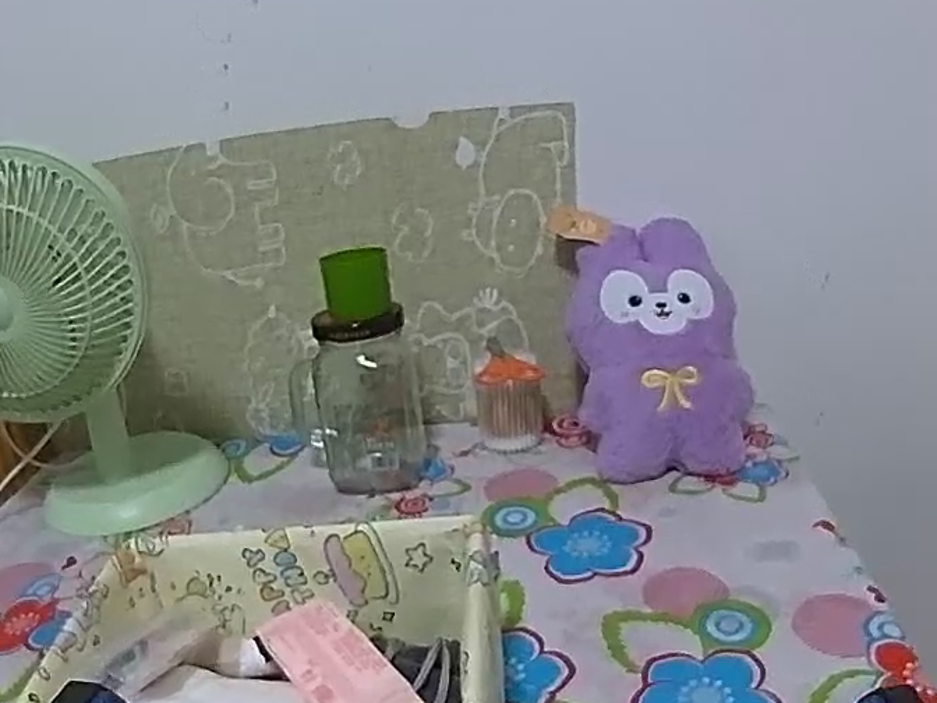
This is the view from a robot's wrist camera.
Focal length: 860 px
Not the length, the width: how wide is the purple plush rabbit, in millimetres? No need to be exact.
Answer: Roughly 121 mm.
Looking at this photo, is the purple plush rabbit or the pink packet farther from where the picture was taken?
Answer: That's the purple plush rabbit.
Determine the distance from the purple plush rabbit at [668, 401] to the pink packet at [326, 659]. Measure in millimetres. No need to be exact.
Answer: roughly 359 mm
